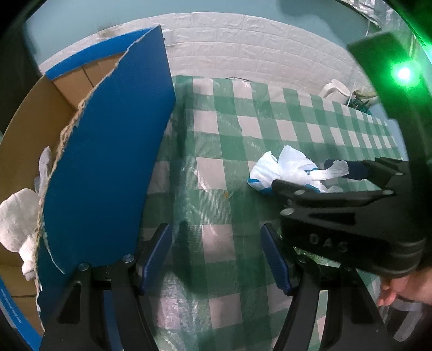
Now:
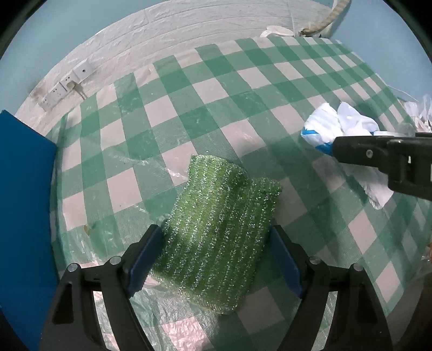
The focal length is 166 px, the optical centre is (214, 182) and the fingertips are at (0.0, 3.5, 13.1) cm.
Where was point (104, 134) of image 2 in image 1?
[242, 122]
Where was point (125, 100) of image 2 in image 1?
[260, 105]
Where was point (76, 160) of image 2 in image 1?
[212, 129]
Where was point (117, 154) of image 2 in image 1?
[256, 145]
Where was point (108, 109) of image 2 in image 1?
[244, 103]
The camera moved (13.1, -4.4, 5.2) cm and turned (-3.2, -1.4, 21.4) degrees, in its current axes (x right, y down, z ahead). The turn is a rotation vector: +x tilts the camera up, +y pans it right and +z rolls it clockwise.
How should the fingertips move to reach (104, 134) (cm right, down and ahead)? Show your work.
In image 1: (242, 122)
Lens distortion: too large to triangulate
Depth by eye ≈ 14.9 cm
Right of the camera ≈ -12.3 cm
Down from the camera ≈ -5.2 cm
From the fingertips = (right, down, depth) − fingertips = (-12.3, -5.2, 14.9) − (0.0, 3.5, 13.1) = (-12.3, -8.7, 1.8) cm
Between the fingers? no
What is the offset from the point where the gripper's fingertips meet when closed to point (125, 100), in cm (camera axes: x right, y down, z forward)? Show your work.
In image 1: (260, 105)
Lens distortion: too large to triangulate
Depth by eye ≈ 16.1 cm
Right of the camera ≈ -10.7 cm
Down from the camera ≈ -9.8 cm
From the fingertips = (right, down, depth) − fingertips = (-10.7, -9.8, 16.1) − (0.0, 3.5, 13.1) = (-10.7, -13.3, 3.0) cm
Between the fingers? no
